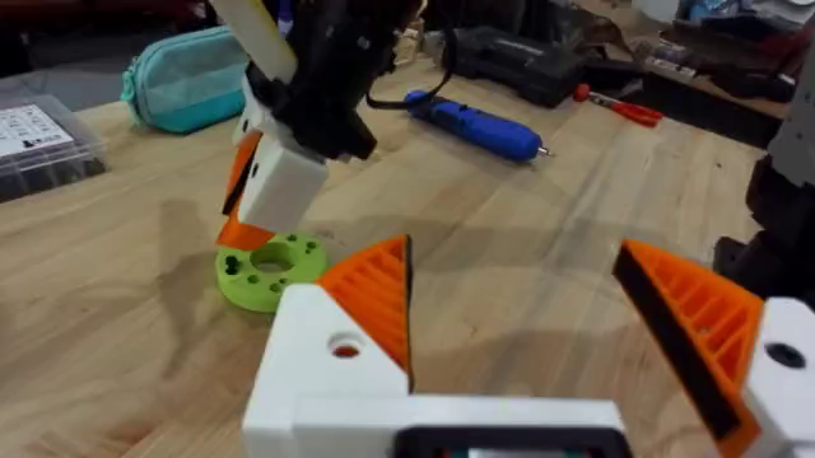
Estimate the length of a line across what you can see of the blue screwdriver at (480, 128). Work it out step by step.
True span ≈ 4.5 cm
Opposite edges: (474, 143), (488, 113)
Span in pixels = √((488 − 474)² + (143 − 113)²) = 33 px
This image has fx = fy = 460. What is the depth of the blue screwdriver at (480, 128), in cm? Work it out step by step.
Distance from the camera = focal length × true span / span in pixels = 460 × 4.5 / 33 = 62.7 cm
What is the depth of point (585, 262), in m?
0.476
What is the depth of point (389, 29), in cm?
25.7
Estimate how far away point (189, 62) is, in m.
0.538
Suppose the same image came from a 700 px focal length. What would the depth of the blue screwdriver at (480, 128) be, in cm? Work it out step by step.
Distance from the camera = focal length × true span / span in pixels = 700 × 4.5 / 33 = 95.5 cm
